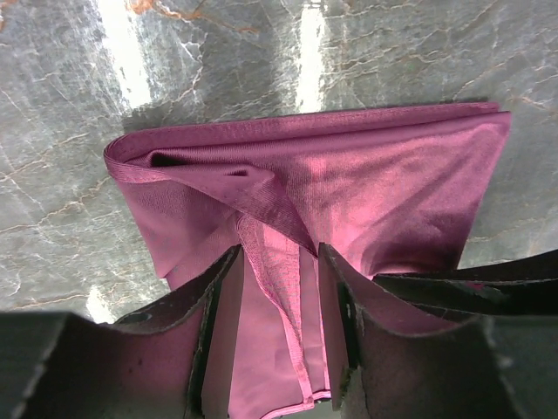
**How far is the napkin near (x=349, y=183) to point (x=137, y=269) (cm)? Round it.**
12 cm

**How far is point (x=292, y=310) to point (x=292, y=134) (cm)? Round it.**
11 cm

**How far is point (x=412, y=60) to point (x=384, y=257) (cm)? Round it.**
11 cm

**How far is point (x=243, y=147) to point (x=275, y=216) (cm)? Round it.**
3 cm

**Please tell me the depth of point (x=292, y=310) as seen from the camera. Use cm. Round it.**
21 cm

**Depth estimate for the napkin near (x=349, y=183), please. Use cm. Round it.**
16 cm

